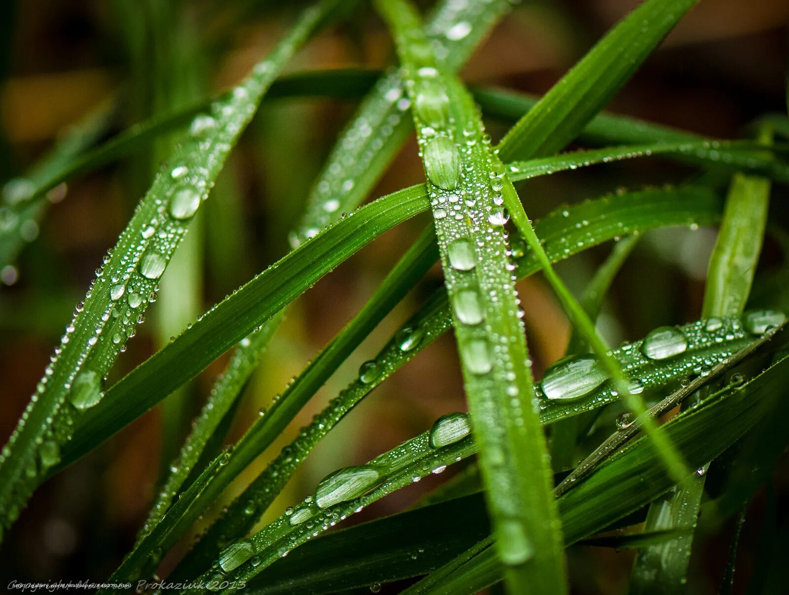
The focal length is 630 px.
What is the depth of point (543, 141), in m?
0.051
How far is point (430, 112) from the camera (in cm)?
5.1
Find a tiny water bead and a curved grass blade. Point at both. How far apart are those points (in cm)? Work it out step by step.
Tiny water bead: pixel (345, 484), depth ≈ 4.4 cm
Curved grass blade: pixel (445, 454), depth ≈ 4.3 cm
Difference across the image ≈ 0.7 cm
Depth difference = 4.4 − 4.3 = 0.1 cm
Total distance = √(difference across the image² + depth difference²) = √(0.7² + 0.1²) = 0.7 cm
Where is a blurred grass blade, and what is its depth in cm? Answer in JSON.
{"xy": [717, 304], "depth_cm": 5.3}
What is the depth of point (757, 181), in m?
0.059
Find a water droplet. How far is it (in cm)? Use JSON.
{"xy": [572, 377], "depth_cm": 4.5}
